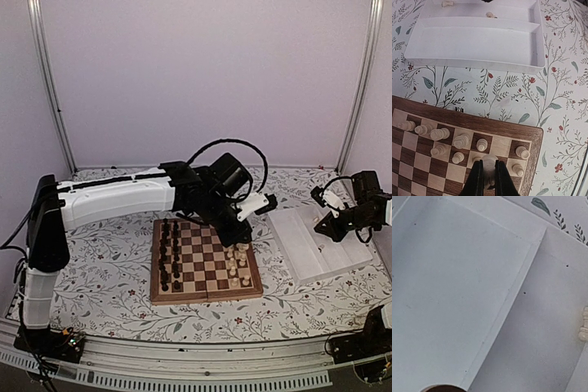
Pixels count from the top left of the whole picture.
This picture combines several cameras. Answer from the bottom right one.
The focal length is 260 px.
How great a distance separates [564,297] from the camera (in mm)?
215

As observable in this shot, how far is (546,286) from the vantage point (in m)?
0.21

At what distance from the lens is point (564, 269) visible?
0.22m

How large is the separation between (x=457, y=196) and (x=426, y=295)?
0.292 feet

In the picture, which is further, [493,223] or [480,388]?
[493,223]

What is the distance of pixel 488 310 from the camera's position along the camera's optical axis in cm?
19.9

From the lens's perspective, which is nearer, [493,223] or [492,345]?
[492,345]

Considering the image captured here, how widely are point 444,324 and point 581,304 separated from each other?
11.9 centimetres

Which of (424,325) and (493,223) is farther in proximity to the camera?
(493,223)

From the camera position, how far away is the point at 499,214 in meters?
0.21

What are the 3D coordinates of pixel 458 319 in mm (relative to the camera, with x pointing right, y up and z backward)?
(-24, -19, -193)

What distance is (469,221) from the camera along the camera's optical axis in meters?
0.22

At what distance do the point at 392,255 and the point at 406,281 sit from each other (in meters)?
0.03

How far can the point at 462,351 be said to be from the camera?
0.19m

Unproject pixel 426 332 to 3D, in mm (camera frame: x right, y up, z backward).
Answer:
(-47, -29, -186)

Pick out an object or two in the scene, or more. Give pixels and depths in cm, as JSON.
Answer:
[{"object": "smooth white ridged tray", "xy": [419, 284], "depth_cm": 19.4}]

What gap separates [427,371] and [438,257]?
0.09 m

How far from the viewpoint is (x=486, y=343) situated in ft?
0.62
